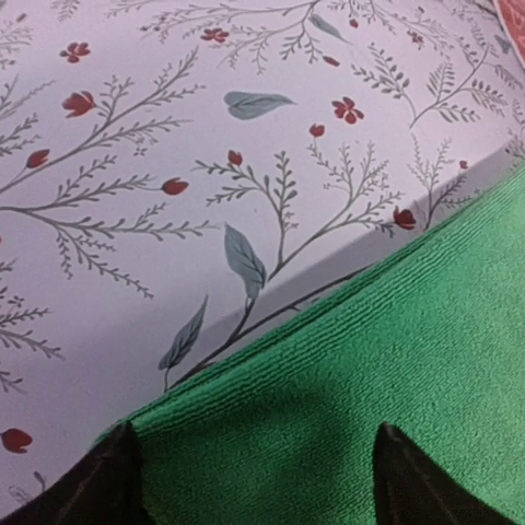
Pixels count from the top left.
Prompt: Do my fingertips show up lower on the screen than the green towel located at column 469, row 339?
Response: Yes.

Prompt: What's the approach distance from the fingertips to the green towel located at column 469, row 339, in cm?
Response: About 3.6 cm.

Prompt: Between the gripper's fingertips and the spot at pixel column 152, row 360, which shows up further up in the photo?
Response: In the photo, the spot at pixel column 152, row 360 appears further up.

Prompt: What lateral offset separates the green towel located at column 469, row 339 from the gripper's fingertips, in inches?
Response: Roughly 3.2 in right for the green towel located at column 469, row 339.

